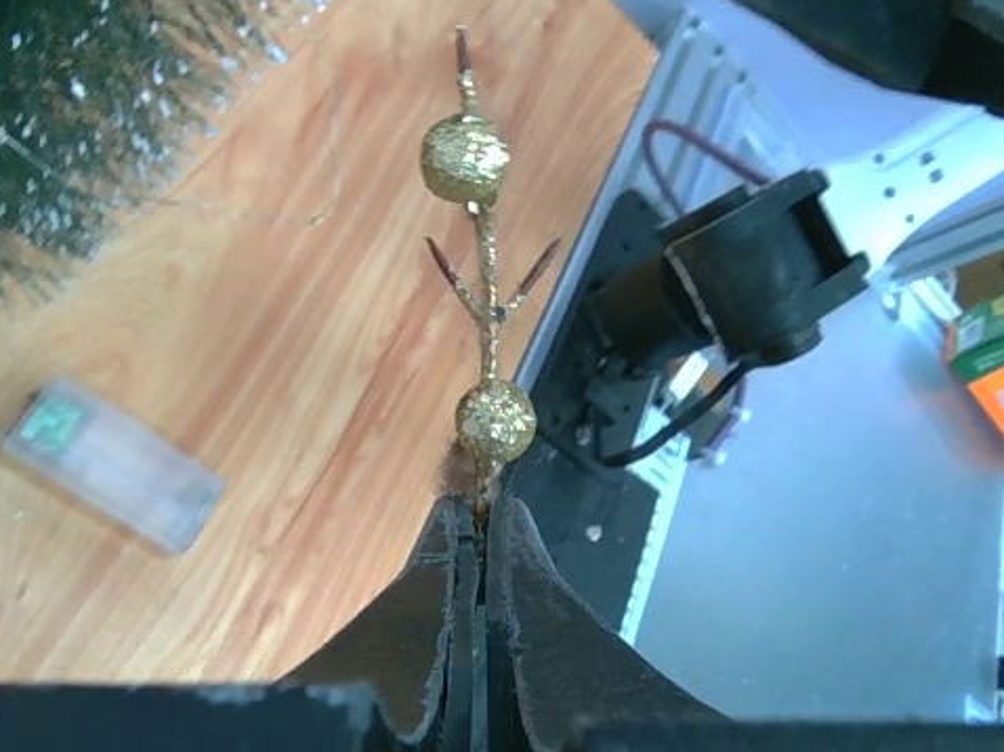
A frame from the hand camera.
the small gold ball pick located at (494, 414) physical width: 12 millimeters
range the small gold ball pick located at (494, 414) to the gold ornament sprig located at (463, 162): 36 millimeters
